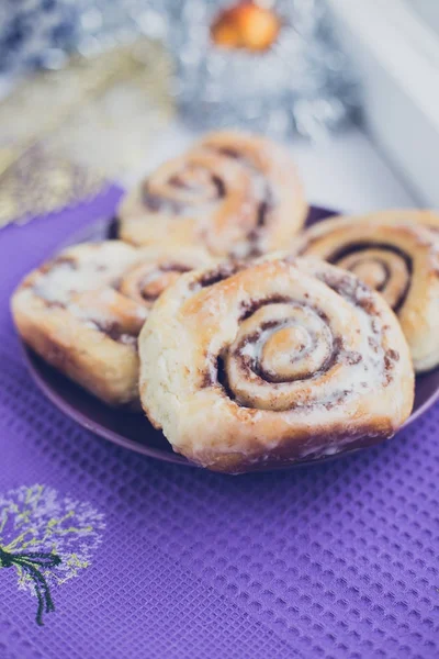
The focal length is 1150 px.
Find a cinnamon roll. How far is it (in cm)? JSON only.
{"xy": [273, 365], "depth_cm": 38.3}
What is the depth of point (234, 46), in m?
0.575
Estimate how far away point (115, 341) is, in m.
0.417
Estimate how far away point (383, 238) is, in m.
0.446
